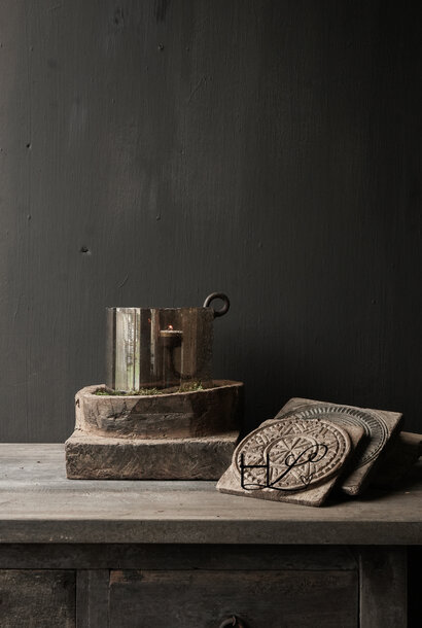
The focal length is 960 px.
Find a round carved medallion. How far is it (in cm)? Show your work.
Pixel: (291, 454)
Edge pixels: (236, 465), (349, 442)
Apparent size = √((349 - 236)² + (465 - 442)²) = 115 px
Actual size ≈ 14.7 cm
Distance from the camera = focal length × actual size / apparent size = 960 × 14.7 / 115 = 122.7 cm
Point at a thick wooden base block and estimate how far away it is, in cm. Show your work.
Pixel: (148, 458)
Edge pixels: (66, 458), (231, 456)
Apparent size = √((231 - 66)² + (458 - 456)²) = 165 px
Actual size ≈ 21.7 cm
Distance from the camera = focal length × actual size / apparent size = 960 × 21.7 / 165 = 126.3 cm
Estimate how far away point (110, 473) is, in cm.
126.4
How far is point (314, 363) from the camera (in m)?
1.51
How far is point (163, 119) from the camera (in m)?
1.51
